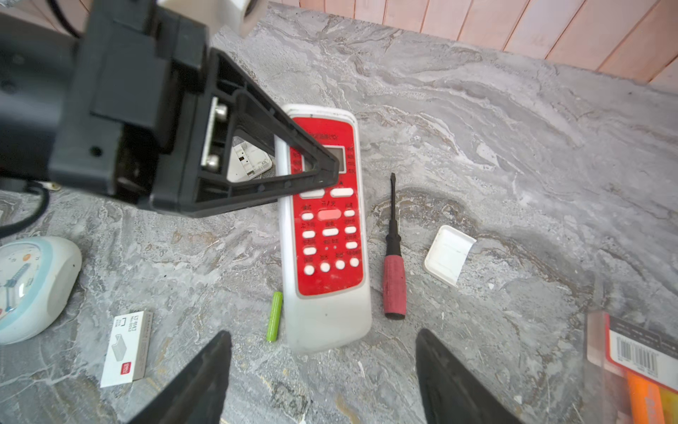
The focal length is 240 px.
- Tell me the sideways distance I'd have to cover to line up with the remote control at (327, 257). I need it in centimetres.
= right by 0.4
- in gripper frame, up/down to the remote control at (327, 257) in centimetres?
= up by 0.3
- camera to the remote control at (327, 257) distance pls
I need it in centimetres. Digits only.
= 13.5
